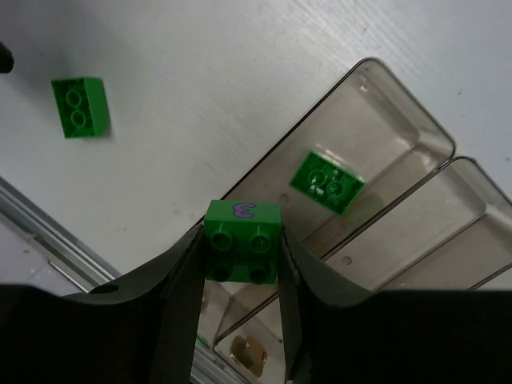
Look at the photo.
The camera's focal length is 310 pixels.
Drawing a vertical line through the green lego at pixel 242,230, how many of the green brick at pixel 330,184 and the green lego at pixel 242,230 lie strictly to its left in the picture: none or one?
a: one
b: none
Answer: b
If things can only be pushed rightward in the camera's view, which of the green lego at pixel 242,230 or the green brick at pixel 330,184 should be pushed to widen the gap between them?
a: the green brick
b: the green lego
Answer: a
